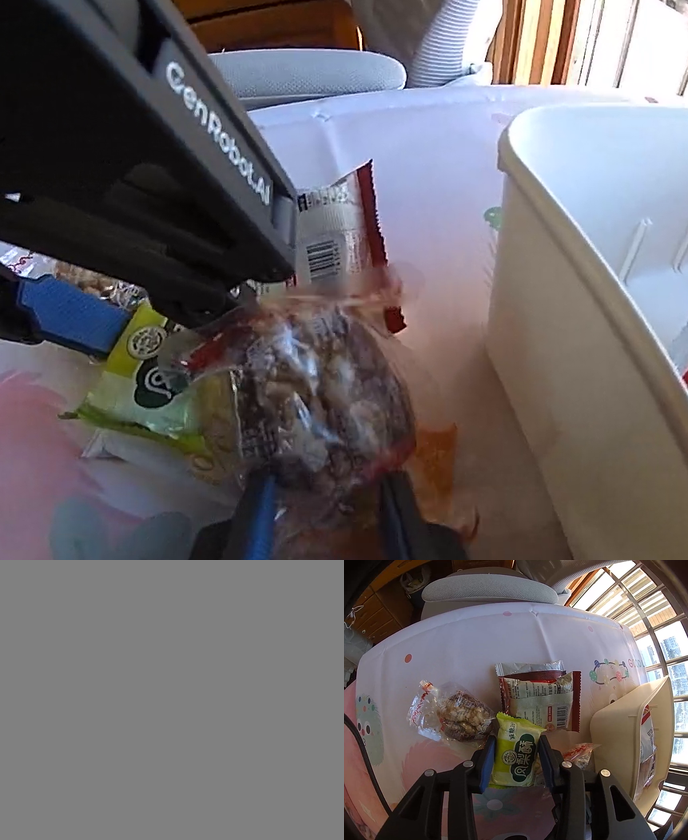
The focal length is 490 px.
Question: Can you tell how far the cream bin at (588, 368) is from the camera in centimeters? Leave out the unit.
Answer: 10

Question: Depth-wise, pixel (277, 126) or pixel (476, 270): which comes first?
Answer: pixel (476, 270)

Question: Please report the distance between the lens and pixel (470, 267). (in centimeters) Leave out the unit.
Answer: 21

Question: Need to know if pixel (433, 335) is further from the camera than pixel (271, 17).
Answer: No

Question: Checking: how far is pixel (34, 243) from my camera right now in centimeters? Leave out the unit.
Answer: 9

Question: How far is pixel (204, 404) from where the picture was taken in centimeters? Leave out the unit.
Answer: 13

